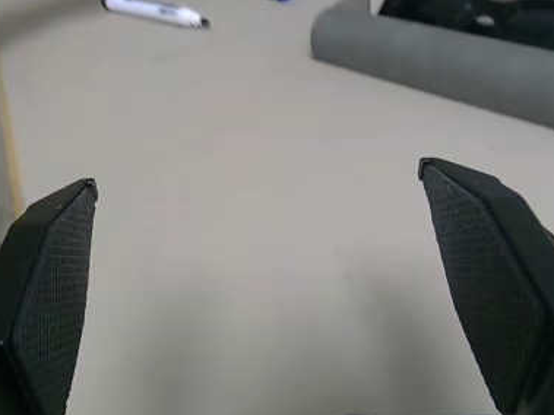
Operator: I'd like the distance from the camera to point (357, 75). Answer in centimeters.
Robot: 32.9cm
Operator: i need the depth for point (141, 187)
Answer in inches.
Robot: 10.9in
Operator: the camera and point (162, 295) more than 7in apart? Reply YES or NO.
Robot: YES
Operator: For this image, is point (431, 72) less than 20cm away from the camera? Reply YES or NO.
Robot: NO
